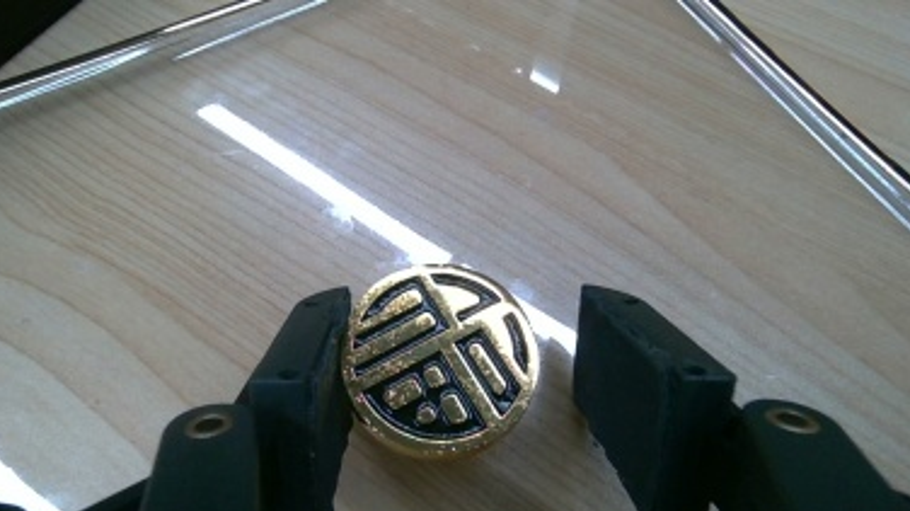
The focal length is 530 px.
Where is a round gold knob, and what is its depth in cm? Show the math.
Pixel: (441, 352)
Edge pixels: (441, 267), (441, 456)
Apparent size = 456 − 267 = 189 px
Actual size ≈ 3.2 cm
Distance from the camera = focal length × actual size ÷ apparent size = 530 × 3.2 ÷ 189 = 9.0 cm
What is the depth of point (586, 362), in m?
0.091
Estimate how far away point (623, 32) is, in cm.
15.4
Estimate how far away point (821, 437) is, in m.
0.061
